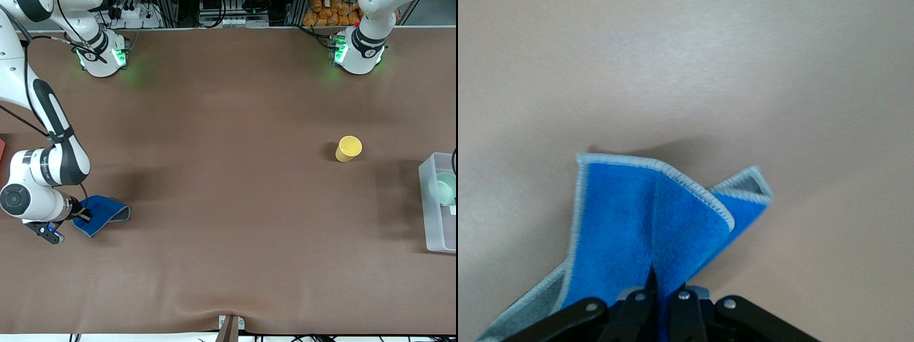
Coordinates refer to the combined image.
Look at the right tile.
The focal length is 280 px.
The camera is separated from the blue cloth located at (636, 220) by 157mm.
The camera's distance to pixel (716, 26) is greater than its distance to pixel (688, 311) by 66mm.
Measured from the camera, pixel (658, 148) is 182mm away.
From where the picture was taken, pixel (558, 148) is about 174mm away.
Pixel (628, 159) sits 164mm from the camera.
